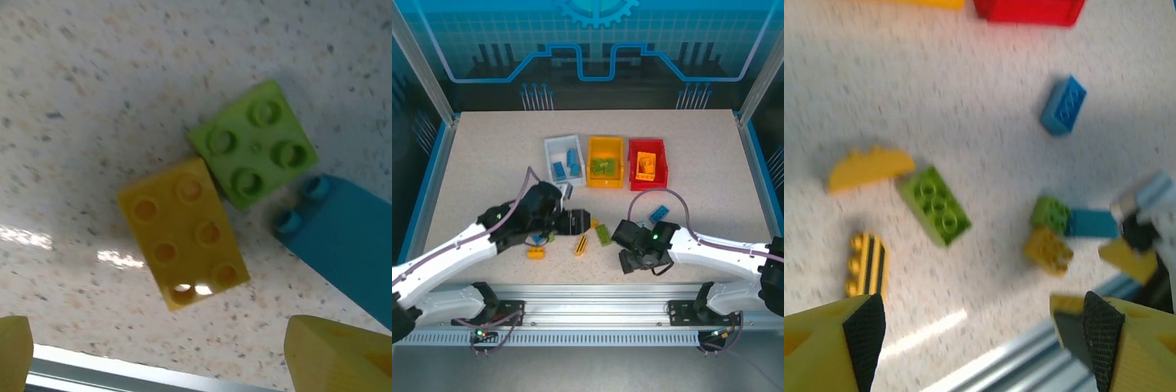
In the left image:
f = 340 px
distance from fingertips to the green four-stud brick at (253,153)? roughly 6.3 cm
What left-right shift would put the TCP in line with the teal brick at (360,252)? right 6.6 cm
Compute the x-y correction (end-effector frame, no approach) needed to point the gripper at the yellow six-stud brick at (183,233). right 0.9 cm, up 1.3 cm
